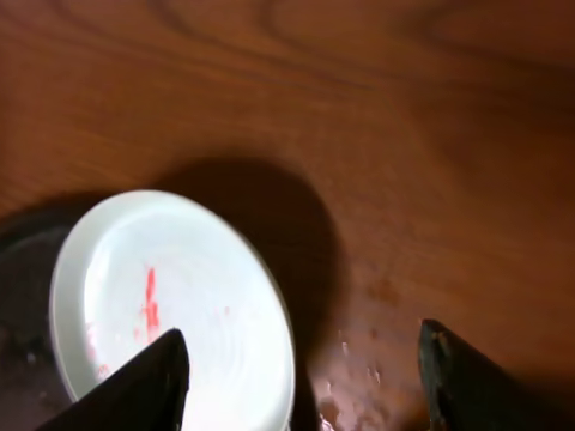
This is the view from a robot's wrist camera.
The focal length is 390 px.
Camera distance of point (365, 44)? Approx. 24.6 cm.
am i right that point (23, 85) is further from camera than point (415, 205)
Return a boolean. True
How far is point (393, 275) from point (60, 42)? Approx. 31.9 cm.
